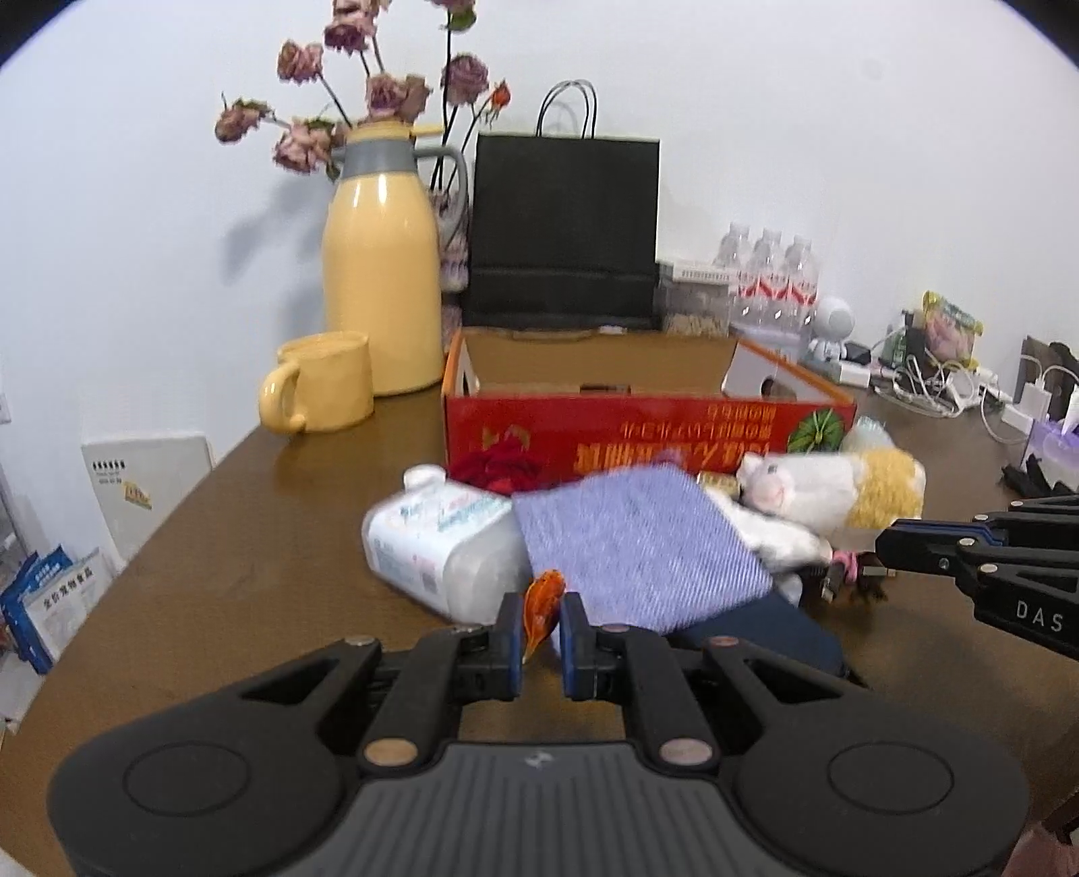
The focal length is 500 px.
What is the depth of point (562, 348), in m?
0.532
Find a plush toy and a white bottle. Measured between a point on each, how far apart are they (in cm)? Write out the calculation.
Plush toy: pixel (836, 490), depth ≈ 25.9 cm
White bottle: pixel (430, 540), depth ≈ 22.6 cm
Offset across the image ≈ 22.6 cm
Depth offset = 25.9 − 22.6 = 3.3 cm
Distance = √(offset across the image² + depth offset²) = √(22.6² + 3.3²) = 22.8 cm
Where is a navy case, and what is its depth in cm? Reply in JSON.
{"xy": [763, 627], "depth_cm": 19.6}
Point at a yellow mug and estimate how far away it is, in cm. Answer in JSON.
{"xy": [323, 390], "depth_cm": 43.0}
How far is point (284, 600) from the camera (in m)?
0.243
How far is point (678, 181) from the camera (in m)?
0.672
